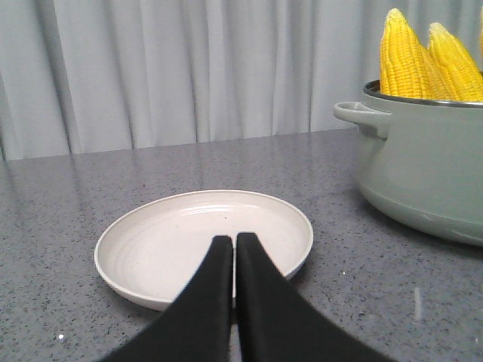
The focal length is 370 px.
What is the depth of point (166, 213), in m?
0.41
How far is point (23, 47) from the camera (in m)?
0.67
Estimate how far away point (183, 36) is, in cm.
70.8
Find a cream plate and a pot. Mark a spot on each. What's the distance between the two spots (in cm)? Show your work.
Cream plate: pixel (149, 253), depth ≈ 35.8 cm
Pot: pixel (419, 156), depth ≈ 32.7 cm
Difference across the image ≈ 25.8 cm
Depth difference = 35.8 - 32.7 = 3.1 cm
Total distance = √(difference across the image² + depth difference²) = √(25.8² + 3.1²) = 26.0 cm
